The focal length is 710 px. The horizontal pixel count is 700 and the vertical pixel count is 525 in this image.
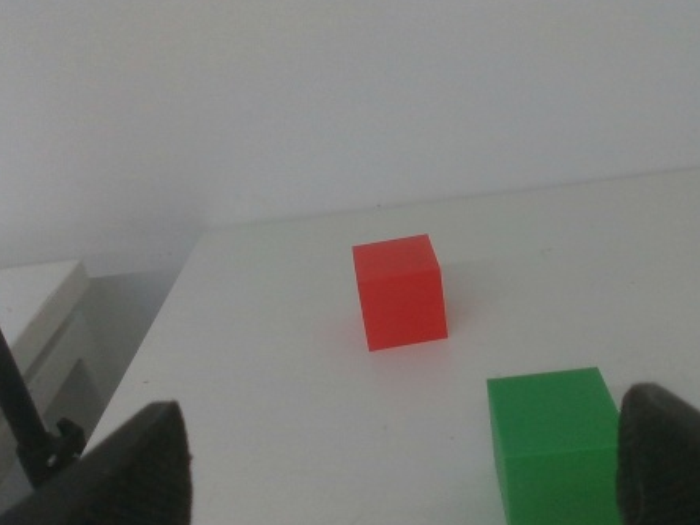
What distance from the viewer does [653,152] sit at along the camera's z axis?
2.002ft

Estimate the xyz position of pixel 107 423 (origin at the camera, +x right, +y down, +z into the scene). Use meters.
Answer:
(-0.145, 0.097, 0.439)

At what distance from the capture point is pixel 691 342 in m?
0.40

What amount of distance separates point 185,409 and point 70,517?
36.7cm

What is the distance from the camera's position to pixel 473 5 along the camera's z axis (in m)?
0.57

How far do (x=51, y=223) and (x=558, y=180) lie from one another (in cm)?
46.7

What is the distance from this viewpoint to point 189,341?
0.51 meters

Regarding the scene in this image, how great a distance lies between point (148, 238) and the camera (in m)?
0.68

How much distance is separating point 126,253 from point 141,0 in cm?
23.0

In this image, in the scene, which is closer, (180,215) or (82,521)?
(82,521)

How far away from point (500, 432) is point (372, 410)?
117 millimetres

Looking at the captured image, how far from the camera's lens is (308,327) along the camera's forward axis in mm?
495

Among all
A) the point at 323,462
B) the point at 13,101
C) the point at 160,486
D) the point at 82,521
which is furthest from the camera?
the point at 13,101

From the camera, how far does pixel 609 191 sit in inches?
24.07

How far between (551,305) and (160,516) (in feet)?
1.29

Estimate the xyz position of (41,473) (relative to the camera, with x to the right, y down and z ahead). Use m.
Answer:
(-0.208, 0.143, 0.496)

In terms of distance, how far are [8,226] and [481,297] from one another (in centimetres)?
45.4

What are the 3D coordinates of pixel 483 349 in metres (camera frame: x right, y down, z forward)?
(0.082, 0.053, 0.434)

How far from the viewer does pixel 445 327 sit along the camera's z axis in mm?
450

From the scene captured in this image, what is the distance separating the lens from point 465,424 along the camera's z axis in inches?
14.88

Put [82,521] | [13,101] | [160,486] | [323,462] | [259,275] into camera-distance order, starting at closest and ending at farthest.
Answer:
[82,521]
[160,486]
[323,462]
[259,275]
[13,101]

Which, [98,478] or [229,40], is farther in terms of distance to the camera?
[229,40]

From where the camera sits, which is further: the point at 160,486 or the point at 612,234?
the point at 612,234
